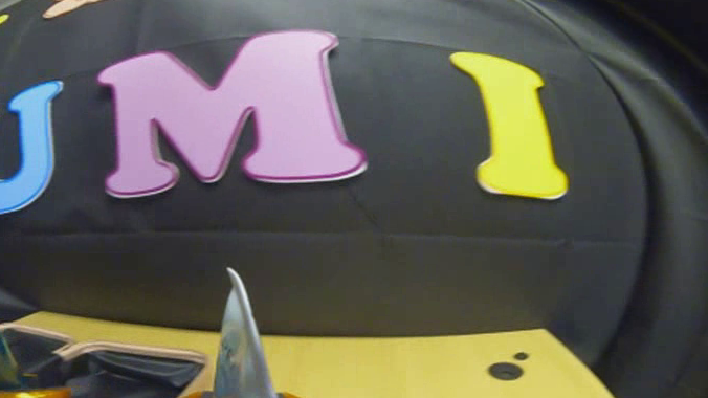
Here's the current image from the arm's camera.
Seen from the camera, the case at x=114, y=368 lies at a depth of 0.26 m.
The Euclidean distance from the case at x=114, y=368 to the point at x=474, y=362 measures 0.52 m.
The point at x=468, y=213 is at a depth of 0.45 m.
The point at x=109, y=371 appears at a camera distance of 0.26 m.
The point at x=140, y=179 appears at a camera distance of 0.37 m.
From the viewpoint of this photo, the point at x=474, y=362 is 0.38 m away.
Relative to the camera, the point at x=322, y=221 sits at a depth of 0.42 m.
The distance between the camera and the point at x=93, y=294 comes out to 0.39 m.
